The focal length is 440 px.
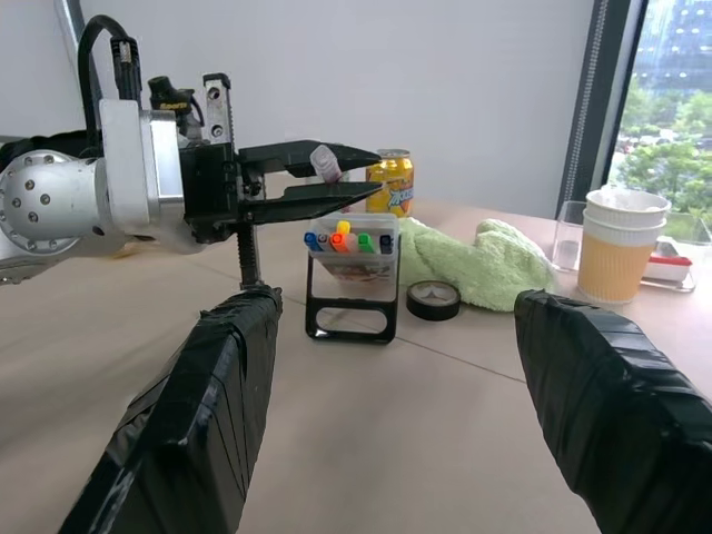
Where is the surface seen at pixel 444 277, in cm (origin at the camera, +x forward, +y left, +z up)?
(42.1, -8.9, -1.3)

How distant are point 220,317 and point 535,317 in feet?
0.206

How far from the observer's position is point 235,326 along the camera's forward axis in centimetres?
7.4

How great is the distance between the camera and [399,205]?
20.65 inches

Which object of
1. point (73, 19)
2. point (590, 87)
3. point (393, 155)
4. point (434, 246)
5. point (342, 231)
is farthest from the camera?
point (73, 19)

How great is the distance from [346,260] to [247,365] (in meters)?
0.280

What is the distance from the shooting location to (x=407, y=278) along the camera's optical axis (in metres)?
0.439

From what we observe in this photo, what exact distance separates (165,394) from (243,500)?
2.6cm

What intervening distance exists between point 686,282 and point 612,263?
107mm

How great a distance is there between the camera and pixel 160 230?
214 millimetres

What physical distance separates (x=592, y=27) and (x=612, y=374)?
30.16 inches

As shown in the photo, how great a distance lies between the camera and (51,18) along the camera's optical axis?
988 mm

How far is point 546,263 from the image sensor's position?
0.414 m

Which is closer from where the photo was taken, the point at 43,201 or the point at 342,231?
the point at 43,201

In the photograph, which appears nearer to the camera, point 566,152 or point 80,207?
point 80,207

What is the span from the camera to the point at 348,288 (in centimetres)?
42.2

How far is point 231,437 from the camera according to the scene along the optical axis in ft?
0.219

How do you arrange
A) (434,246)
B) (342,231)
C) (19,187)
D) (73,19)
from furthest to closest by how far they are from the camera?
1. (73,19)
2. (434,246)
3. (342,231)
4. (19,187)

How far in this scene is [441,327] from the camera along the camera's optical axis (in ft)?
1.241

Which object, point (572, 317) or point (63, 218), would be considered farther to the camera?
point (63, 218)

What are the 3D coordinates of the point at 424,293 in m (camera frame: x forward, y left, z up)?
(0.403, -0.067, -0.026)

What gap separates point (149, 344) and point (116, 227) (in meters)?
0.170

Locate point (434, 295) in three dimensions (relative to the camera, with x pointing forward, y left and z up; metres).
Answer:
(0.399, -0.075, -0.028)
